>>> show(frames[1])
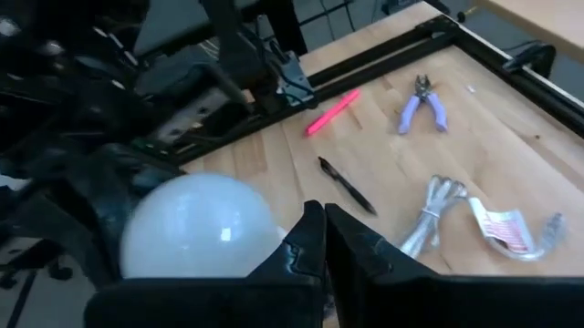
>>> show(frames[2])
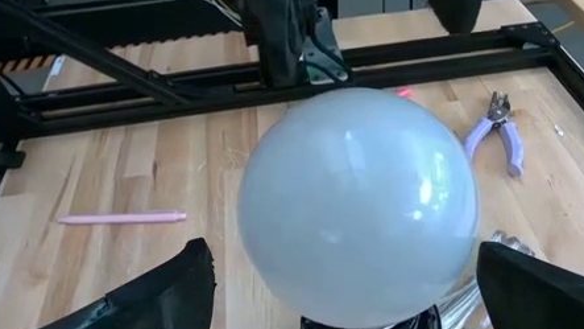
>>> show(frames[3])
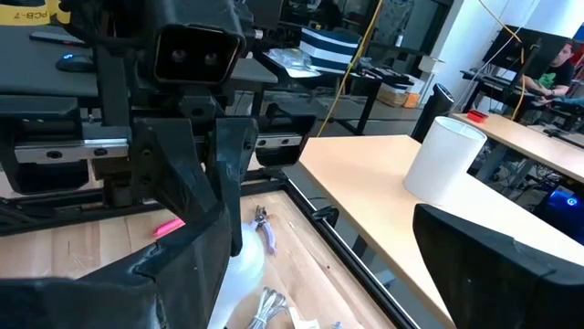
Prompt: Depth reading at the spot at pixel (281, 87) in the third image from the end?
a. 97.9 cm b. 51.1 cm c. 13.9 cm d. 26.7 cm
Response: b.

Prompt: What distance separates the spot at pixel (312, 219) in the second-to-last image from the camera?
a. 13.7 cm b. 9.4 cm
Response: b.

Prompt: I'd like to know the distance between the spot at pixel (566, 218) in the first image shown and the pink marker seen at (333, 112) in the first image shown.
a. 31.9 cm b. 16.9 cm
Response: a.

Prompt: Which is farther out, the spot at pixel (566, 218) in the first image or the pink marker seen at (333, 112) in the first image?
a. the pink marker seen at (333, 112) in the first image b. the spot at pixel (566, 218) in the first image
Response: a.

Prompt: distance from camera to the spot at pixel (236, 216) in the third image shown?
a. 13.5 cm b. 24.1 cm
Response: a.

